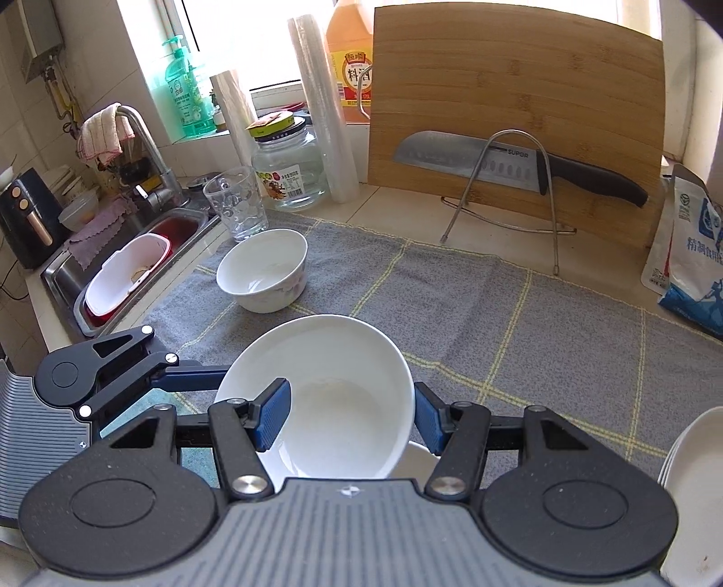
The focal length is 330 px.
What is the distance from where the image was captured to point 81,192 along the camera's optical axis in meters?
0.911

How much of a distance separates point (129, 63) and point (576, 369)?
107.7 centimetres

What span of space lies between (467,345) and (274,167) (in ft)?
1.191

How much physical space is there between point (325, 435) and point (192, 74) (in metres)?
0.803

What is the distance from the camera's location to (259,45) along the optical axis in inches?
22.05

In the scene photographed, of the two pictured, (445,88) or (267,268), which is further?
(267,268)

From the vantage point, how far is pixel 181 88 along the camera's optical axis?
1.963ft

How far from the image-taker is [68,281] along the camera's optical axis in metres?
0.716

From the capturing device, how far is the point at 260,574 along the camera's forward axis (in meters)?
0.034

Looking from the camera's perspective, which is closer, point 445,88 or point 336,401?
point 336,401

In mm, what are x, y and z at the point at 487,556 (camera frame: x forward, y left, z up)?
(36, -20, -37)

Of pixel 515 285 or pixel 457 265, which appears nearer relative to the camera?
pixel 515 285

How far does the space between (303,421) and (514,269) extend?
0.288 m

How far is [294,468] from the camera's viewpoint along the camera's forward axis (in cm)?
15.3

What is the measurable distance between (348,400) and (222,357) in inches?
8.63

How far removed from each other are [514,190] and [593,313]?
15.5 cm

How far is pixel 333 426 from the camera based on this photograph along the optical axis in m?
0.162

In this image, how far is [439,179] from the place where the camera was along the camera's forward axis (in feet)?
1.183

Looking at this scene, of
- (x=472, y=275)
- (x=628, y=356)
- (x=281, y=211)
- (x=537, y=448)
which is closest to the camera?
(x=537, y=448)

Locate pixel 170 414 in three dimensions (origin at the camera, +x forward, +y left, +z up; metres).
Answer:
(0.081, 0.051, -0.030)

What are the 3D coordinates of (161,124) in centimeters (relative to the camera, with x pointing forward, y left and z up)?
(67.4, 48.8, 47.7)

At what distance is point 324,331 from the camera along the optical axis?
0.169 meters

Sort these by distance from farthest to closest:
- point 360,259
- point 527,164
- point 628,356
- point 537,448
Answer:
1. point 360,259
2. point 527,164
3. point 628,356
4. point 537,448
